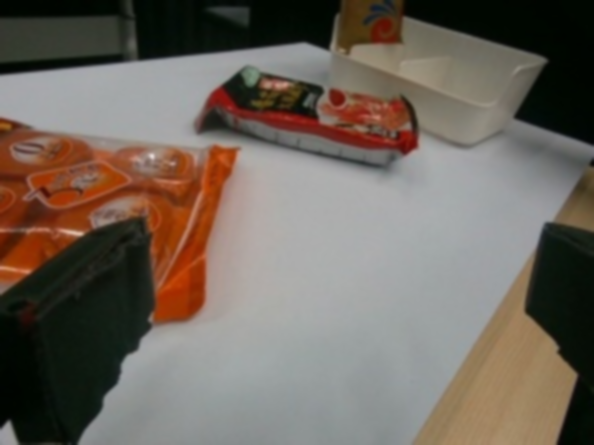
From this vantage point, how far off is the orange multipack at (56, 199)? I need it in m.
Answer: 0.229
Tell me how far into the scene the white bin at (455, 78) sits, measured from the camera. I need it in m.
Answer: 0.535
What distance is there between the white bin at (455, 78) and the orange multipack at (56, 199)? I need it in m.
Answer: 0.497
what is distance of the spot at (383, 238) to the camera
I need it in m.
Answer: 0.288
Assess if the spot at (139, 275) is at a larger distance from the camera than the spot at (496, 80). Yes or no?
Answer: no
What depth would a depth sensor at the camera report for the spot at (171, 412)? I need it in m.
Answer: 0.165
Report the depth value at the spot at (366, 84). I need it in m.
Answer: 0.488
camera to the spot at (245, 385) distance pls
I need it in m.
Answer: 0.181
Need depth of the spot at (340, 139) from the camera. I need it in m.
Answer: 0.360
